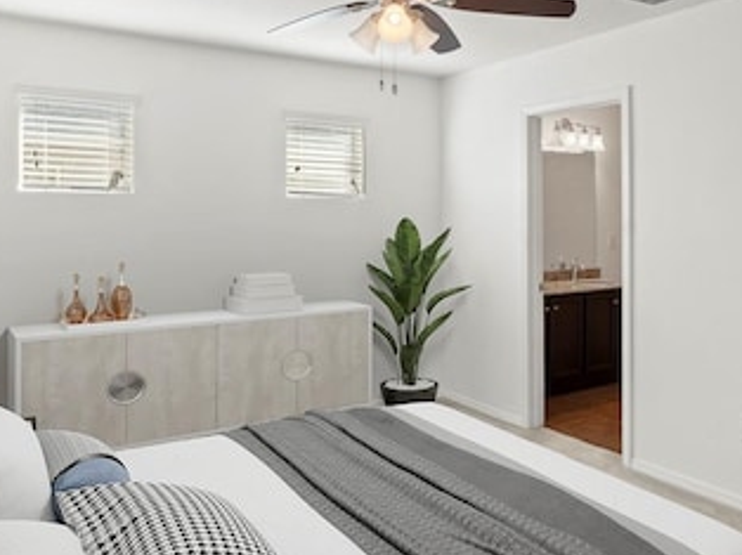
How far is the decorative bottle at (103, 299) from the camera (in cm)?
429.3
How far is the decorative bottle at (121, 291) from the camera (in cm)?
430.1
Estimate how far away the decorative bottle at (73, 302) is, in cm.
417.6
